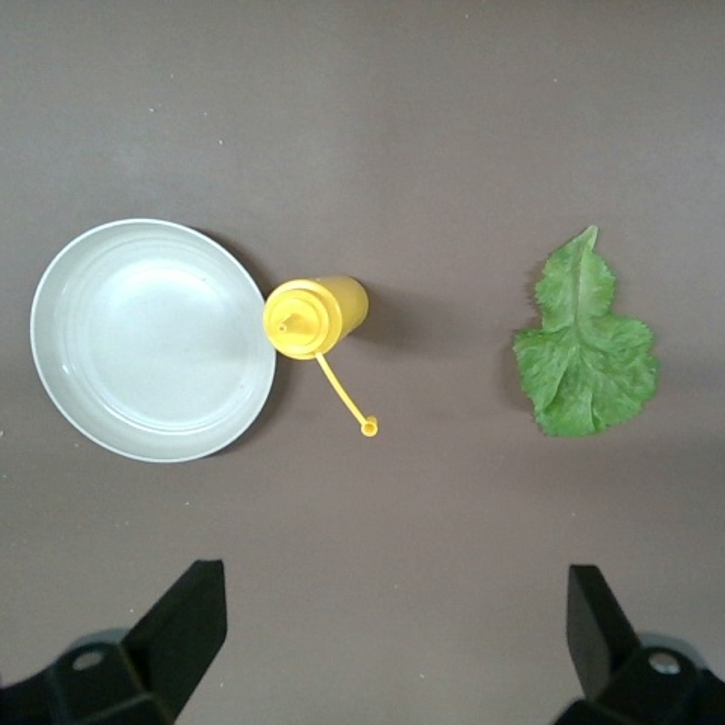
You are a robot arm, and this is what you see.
can u tell if the green lettuce leaf at (585, 363) is left or right of gripper
That's right.

can u tell if the yellow squeeze bottle at (310, 313) is left or right of gripper
That's left.

remaining end effector advance to the yellow squeeze bottle at (310, 313)?
Roughly 18.1 cm.

How much more forward travel do the fingers need to be level with the green lettuce leaf at (585, 363)?
Estimated 31.5 cm.

